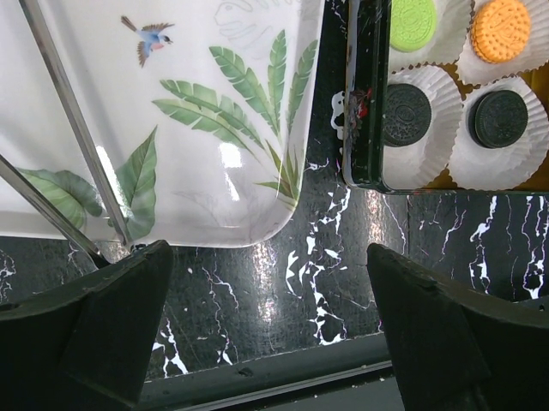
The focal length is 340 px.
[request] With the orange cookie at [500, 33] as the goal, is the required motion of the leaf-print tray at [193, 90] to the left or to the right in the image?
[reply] Right.
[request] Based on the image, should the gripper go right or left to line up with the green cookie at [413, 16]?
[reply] Right.
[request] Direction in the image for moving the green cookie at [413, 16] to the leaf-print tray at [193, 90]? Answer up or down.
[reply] Down.
